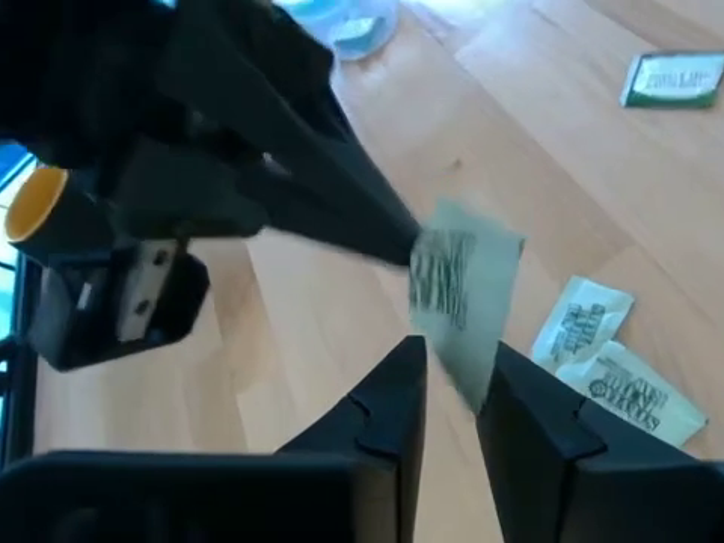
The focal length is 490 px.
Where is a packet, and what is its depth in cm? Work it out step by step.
Location: (589, 314)
Opposite edges: (552, 312), (605, 342)
Size in pixels = √((605 - 552)² + (342 - 312)²) = 61 px
Real size ≈ 3.2 cm
Distance from the camera = focal length × real size / size in pixels = 490 × 3.2 / 61 = 25.7 cm
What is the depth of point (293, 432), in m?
0.327
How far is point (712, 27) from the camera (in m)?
0.299
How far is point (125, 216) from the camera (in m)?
0.134
